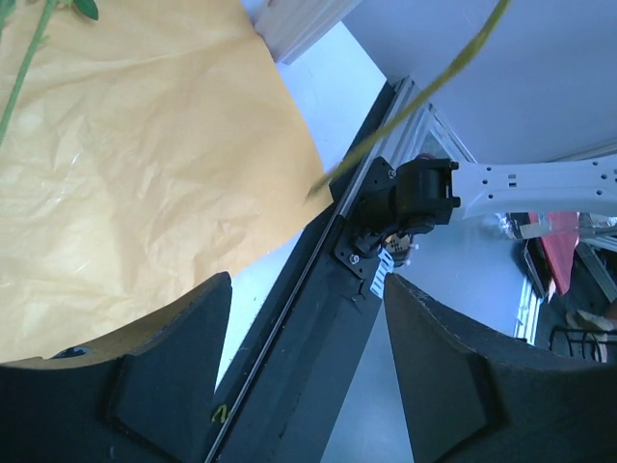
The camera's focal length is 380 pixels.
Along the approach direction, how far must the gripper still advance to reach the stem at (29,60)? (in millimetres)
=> 258 mm
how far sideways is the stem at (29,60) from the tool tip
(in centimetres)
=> left: 25.5 cm
